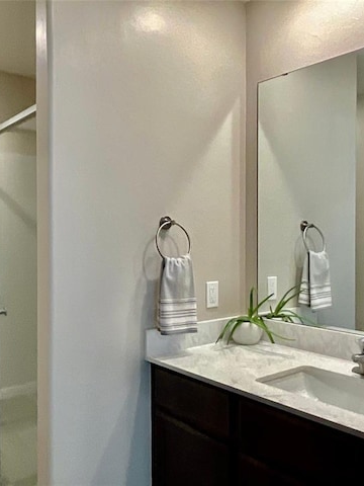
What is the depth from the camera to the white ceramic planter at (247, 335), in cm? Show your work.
Opposite edges: (231, 334), (262, 334)
Actual span parallel to the image plane ≈ 13.5 cm
Span in the image = 262 - 231 = 31 px
Focal length ≈ 480 px
Depth = focal length × actual span / span in the image = 480 × 13.5 / 31 = 209.0 cm
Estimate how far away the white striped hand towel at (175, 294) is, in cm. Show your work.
Opposite edges: (175, 257), (177, 334)
Actual span parallel to the image plane ≈ 29.8 cm
Span in the image = √((177 - 175)² + (334 - 257)²) = 77 px
Depth = focal length × actual span / span in the image = 480 × 29.8 / 77 = 185.8 cm
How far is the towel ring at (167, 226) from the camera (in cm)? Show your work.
Opposite edges: (163, 216), (163, 258)
Actual span parallel to the image plane ≈ 17.2 cm
Span in the image = 258 - 216 = 42 px
Depth = focal length × actual span / span in the image = 480 × 17.2 / 42 = 196.6 cm
